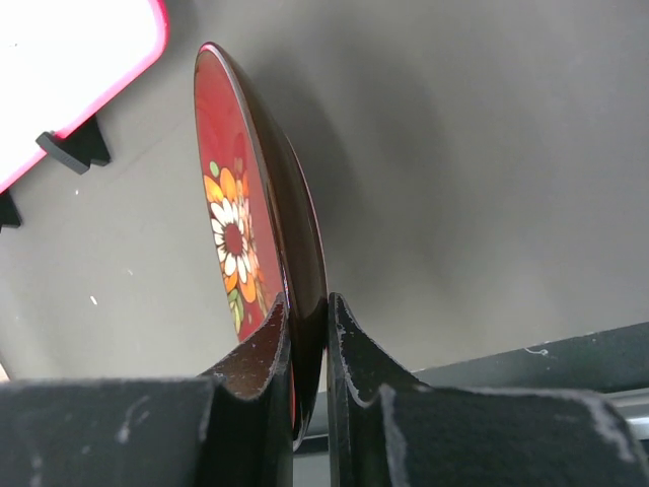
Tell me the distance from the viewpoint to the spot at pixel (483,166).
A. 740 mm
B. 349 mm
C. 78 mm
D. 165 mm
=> D.
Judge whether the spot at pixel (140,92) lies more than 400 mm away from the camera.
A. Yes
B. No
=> B.
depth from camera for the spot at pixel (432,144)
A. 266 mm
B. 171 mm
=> B.
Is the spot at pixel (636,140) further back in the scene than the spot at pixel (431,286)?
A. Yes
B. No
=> B.
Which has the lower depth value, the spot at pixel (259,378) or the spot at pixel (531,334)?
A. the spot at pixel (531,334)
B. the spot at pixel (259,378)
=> B.
